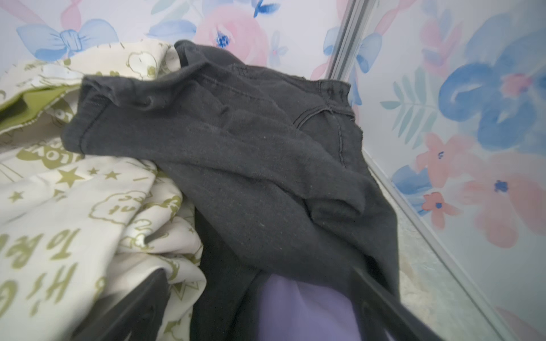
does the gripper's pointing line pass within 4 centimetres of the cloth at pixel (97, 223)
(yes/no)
No.
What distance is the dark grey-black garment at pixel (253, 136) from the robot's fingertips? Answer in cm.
Around 13.3 centimetres.
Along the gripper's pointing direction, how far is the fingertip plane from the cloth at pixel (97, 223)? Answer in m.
Around 0.019 metres.
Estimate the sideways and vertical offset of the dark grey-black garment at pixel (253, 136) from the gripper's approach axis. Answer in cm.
Left: 0.4 centimetres, up: 2.7 centimetres.
